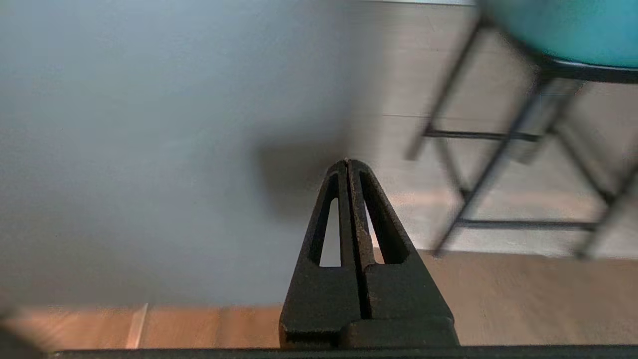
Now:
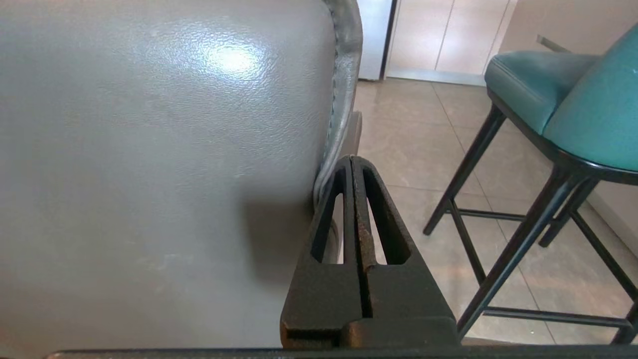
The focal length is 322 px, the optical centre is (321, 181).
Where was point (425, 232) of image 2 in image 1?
[411, 158]
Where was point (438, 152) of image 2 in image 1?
[424, 78]
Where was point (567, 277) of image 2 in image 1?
[546, 191]
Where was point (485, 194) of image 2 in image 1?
[470, 117]
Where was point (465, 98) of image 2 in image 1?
[453, 19]
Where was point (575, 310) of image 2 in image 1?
[551, 219]
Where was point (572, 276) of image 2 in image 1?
[551, 189]
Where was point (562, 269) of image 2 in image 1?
[542, 184]
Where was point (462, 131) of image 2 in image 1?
[449, 54]
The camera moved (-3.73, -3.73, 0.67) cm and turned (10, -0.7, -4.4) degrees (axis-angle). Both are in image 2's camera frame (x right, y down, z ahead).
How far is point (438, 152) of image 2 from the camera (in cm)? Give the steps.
In image 1: (424, 78)
Lens distortion: small
Corrected for the turn = (424, 78) rotated by (-10, 0.7, 4.4) degrees = (430, 145)
Shift in x = 430 - 438 = -8 px, too small to triangulate
Depth: about 151.0 cm
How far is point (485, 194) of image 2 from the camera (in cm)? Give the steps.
In image 1: (470, 117)
Lens distortion: small
Corrected for the turn = (470, 117) rotated by (-10, 0.7, 4.4) degrees = (475, 185)
Shift in x = 475 - 485 = -10 px
Pixels from centre = 475 - 321 = 154 px
Depth = (focal length * move right - pixels from centre * move ahead) / shift = (322 * (-3.73) - 154 * 0.67) / (-10) = (-1201.06 - 103.18) / (-10) = -1304.24 / (-10) = 130.4 cm
